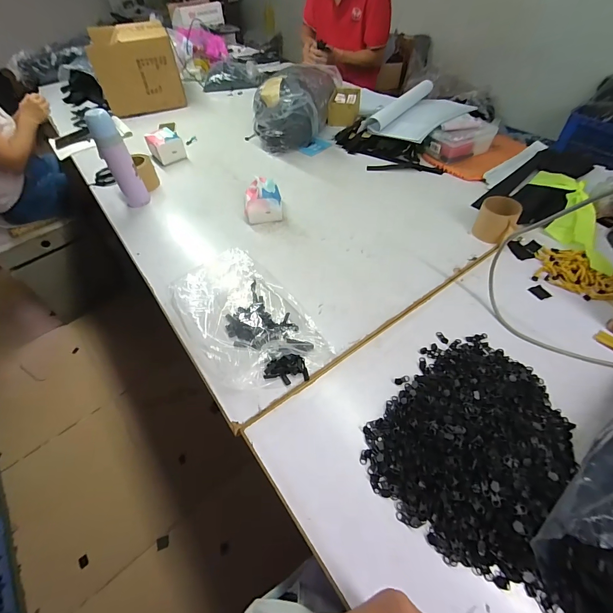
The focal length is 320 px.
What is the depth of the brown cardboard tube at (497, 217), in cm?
76.6
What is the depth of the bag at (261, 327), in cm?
63.9
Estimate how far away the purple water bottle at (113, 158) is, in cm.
87.2
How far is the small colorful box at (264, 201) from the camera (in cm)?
87.8
